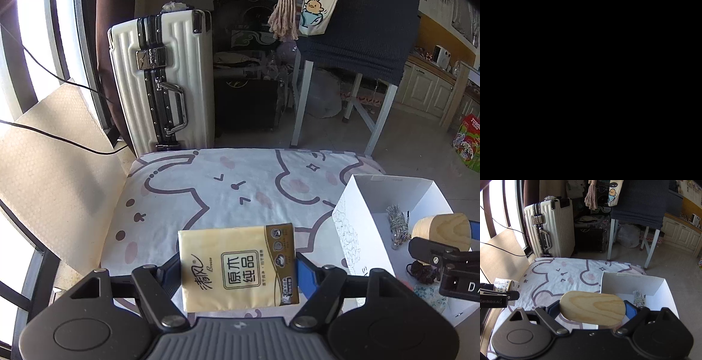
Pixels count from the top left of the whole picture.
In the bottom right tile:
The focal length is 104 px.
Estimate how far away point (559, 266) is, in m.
0.556
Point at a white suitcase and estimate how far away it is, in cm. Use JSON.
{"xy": [549, 226], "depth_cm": 50.3}
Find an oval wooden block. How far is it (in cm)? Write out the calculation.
Location: (592, 308)
Opposite edges: (590, 324), (594, 292)
Apparent size = sqrt((594 - 590)^2 + (324 - 292)^2) = 32 px
Real size ≈ 3.9 cm
Distance = focal length * real size / apparent size = 104 * 3.9 / 32 = 12.7 cm
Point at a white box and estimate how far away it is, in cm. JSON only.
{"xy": [626, 281], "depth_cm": 37.8}
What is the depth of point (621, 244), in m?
1.110
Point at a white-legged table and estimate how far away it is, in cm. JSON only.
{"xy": [637, 213], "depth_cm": 53.3}
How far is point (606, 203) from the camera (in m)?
1.019
